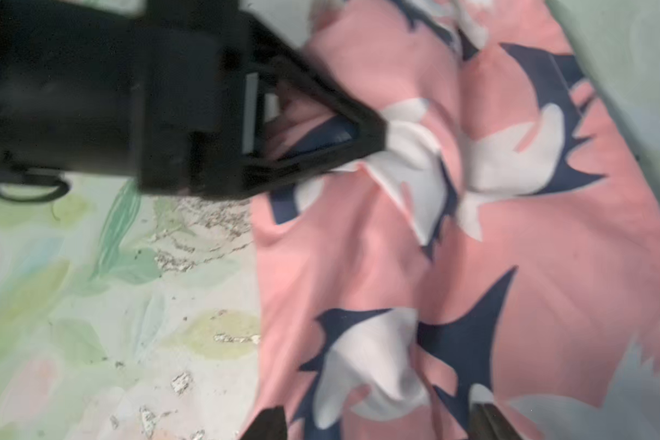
[INFO] forward distance from the gripper tips along the tool axis to the shorts seen at (547, 268): 75 millimeters
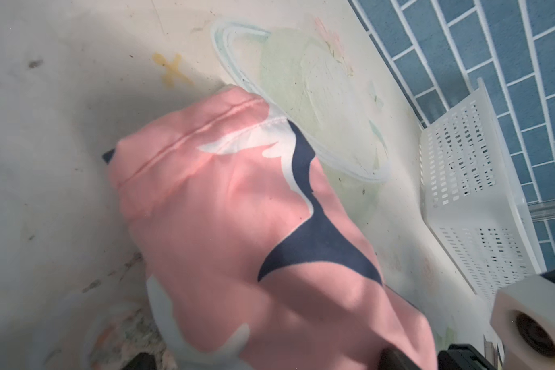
[INFO] forward distance from the gripper tips along the tool axis to the shorts seen at (247, 236): 8 millimeters
